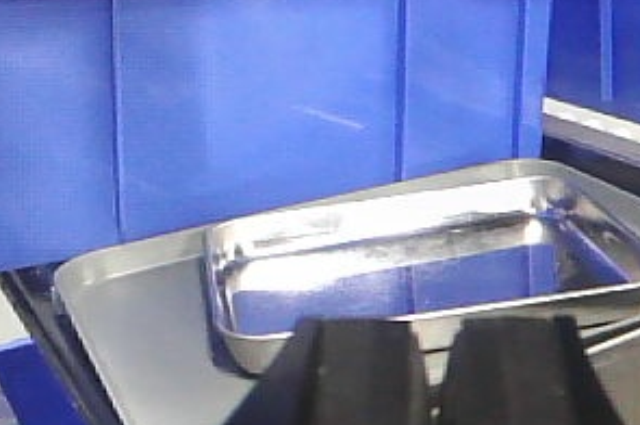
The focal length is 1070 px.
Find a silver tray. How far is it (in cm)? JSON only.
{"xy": [526, 243], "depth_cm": 66.8}
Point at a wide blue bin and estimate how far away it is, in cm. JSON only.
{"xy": [198, 70], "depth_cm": 66.6}
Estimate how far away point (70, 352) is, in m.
0.554
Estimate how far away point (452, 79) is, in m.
0.773
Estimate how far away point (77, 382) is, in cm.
53.4
